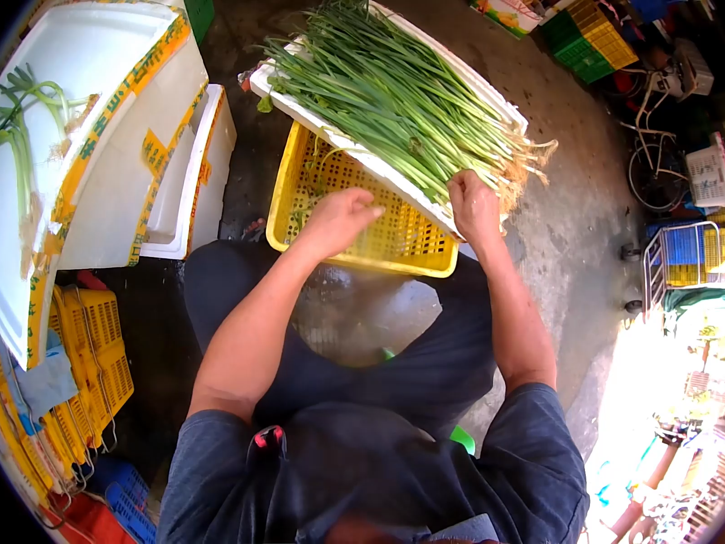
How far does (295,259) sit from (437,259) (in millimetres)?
414

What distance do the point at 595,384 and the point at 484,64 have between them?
89.10 inches

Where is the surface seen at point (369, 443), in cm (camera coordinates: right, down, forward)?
(0.6, 19.7, 27.4)

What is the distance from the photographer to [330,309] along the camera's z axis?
916mm

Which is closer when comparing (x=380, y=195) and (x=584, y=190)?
(x=380, y=195)

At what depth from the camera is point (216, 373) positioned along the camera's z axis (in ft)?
0.946

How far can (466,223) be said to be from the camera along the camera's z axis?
0.398 metres

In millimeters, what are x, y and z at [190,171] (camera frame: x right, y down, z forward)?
(-393, -221, 511)

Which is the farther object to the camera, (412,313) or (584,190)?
(584,190)

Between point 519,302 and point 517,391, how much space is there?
13.4cm

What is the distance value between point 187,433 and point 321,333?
2.265 ft

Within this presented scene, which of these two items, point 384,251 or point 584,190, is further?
point 584,190

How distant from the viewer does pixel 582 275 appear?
51.80 inches

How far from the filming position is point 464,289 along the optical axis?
62.4 centimetres

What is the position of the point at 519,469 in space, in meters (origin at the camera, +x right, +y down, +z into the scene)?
(0.145, 0.190, 0.181)

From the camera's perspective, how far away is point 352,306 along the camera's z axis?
3.048 ft

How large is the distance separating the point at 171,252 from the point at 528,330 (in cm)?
70.6

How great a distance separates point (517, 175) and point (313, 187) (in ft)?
2.037

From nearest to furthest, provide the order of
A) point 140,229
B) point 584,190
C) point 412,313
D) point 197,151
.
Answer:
point 140,229 < point 197,151 < point 412,313 < point 584,190

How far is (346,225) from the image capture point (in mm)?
366

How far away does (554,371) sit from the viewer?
13.27 inches

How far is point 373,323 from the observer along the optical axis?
0.937 m

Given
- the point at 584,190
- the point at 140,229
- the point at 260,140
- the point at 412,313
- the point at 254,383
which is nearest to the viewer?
the point at 254,383
